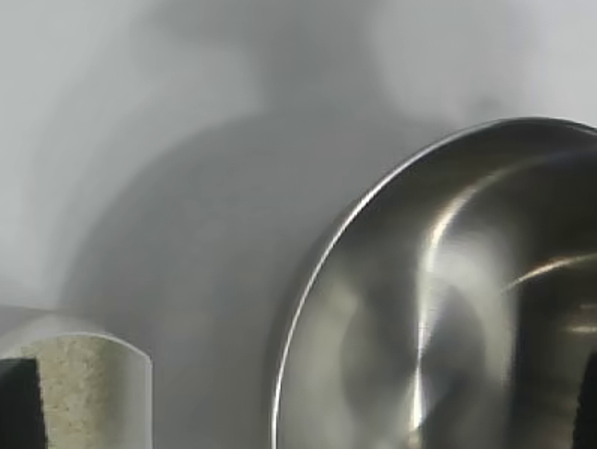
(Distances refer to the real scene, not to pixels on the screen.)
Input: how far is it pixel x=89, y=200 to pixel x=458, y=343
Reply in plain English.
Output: The real-world distance between pixel x=89, y=200 and pixel x=458, y=343 is approximately 18.5 cm.
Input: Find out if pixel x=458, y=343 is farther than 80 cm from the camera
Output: nope
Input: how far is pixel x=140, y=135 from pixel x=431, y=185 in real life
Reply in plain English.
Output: distance from pixel x=431, y=185 to pixel x=140, y=135 is roughly 12.8 cm
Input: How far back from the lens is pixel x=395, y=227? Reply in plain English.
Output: Pixel x=395, y=227 sits 35.9 cm from the camera.
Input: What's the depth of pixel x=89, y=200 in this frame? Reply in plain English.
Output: Pixel x=89, y=200 lies at roughly 32.0 cm from the camera.
